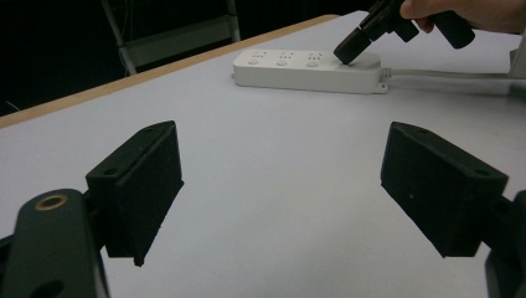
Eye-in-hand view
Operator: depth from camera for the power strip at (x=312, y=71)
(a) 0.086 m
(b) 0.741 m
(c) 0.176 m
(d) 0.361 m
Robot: d
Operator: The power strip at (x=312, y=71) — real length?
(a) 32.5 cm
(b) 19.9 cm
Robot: b
